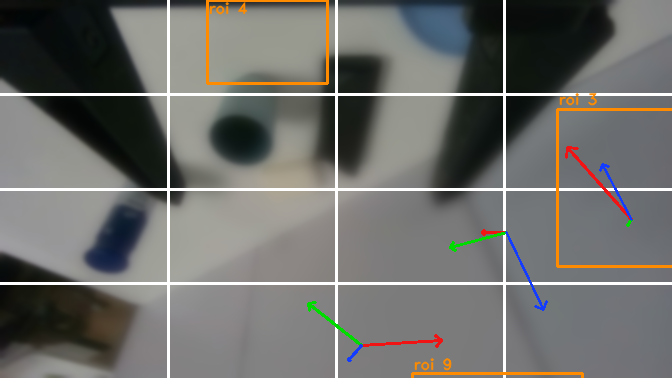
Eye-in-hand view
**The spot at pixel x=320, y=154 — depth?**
51.4 centimetres.

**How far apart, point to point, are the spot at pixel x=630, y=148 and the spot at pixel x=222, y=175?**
55.2 centimetres.

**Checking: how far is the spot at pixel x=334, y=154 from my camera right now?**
50.1 centimetres.

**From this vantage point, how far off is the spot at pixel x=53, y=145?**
48.7 centimetres.

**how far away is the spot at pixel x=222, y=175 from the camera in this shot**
55.3 centimetres.

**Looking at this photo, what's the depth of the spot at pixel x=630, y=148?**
38.7 centimetres.

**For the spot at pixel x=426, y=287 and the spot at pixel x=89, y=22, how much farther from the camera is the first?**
35.7 centimetres.

